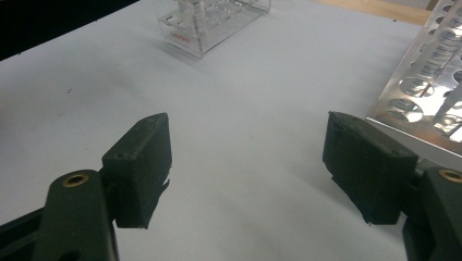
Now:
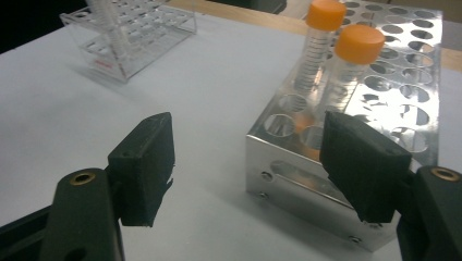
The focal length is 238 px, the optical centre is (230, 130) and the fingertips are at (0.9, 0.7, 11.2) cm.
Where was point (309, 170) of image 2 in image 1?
[442, 161]
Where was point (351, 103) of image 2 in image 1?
out of view
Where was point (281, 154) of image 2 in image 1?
[408, 141]
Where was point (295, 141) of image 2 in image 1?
[426, 128]
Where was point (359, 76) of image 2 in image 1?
out of view
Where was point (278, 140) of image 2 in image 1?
[403, 126]
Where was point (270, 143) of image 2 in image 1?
[394, 127]
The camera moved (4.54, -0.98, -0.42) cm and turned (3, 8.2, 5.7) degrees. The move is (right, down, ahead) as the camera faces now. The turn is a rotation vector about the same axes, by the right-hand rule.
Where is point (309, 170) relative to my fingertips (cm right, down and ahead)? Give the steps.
In image 1: (442, 161)
Lens distortion: small
Without the rotation = (442, 161) rotated by (-3, -8.2, -5.7) degrees = (391, 152)
Parallax in x = 391 − 309 = 82 px
Pixels from centre = 391 − 230 = 161 px
Depth = (focal length × move right − pixels from centre × move ahead) ÷ parallax = (238 × 4.54 − 161 × (-0.42)) ÷ 82 = (1080.52 − (-67.62)) ÷ 82 = 1148.14 ÷ 82 = 14.0 cm
Right of the camera = (x − centre x) × depth ÷ focal length = (309 − 230) × 14.0 ÷ 238 = 4.6 cm
Down from the camera = (y − centre y) × depth ÷ focal length = (170 − 130) × 14.0 ÷ 238 = 2.4 cm
Offset = (right, down, depth) − fingertips = (4.6, 2.4, 14.0) − (0.9, 0.7, 11.2) = (3.7, 1.7, 2.8) cm
Between the fingers? no
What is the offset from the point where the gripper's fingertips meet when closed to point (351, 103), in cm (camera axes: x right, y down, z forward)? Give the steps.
In image 1: out of view, so can't triangulate
Depth ≈ 16.0 cm
Right of the camera = (x − centre x) × depth ÷ focal length = (351 − 230) × 16.0 ÷ 238 = 8.1 cm
Down from the camera = (y − centre y) × depth ÷ focal length = (103 − 130) × 16.0 ÷ 238 = -1.8 cm
Offset = (right, down, depth) − fingertips = (8.1, -1.8, 16.0) − (0.9, 0.7, 11.2) = (7.2, -2.5, 4.8) cm
Between the fingers? no
